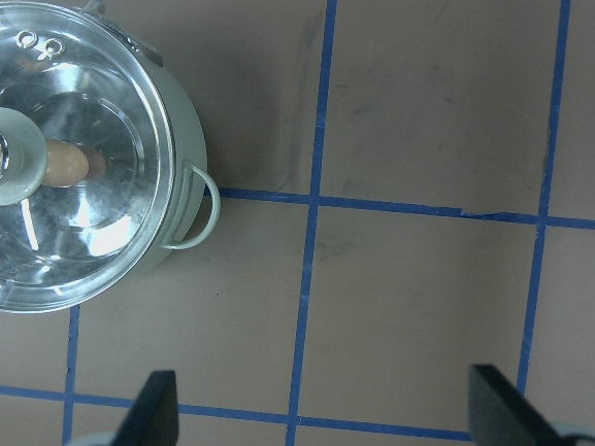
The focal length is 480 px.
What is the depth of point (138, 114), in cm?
42.7
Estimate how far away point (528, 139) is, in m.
0.48
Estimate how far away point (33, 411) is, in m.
0.52
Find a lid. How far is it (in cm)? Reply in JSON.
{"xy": [61, 144], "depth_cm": 42.2}
